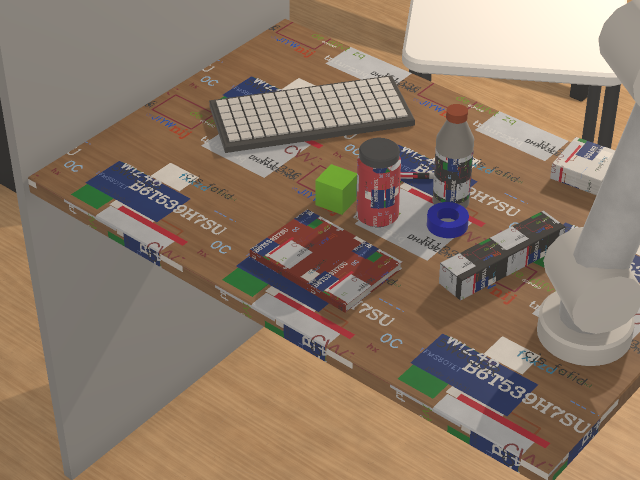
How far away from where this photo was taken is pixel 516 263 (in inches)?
78.26

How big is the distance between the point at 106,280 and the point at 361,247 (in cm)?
58.2

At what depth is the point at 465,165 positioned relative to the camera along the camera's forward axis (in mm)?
2051

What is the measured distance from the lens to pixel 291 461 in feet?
8.592

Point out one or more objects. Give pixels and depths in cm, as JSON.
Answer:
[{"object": "book", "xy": [326, 260], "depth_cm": 199.7}, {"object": "block", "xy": [336, 189], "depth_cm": 207.2}]

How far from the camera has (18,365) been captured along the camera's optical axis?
2.810 m

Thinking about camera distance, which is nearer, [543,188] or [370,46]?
[543,188]

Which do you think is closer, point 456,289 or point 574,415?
point 574,415

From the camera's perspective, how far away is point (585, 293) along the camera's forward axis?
69.96 inches

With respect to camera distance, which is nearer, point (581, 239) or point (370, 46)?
point (581, 239)

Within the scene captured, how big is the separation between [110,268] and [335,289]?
23.48 inches

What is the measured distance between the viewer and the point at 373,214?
2.051 m

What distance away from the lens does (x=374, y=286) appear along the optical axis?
6.458 ft

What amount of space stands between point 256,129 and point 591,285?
66.8cm

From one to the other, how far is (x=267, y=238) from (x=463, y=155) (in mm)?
298

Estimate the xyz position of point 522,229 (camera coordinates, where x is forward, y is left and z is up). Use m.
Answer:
(2.009, -0.280, 0.015)

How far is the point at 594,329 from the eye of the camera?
182.2cm

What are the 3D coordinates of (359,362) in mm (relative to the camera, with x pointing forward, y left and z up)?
(1861, -51, -157)
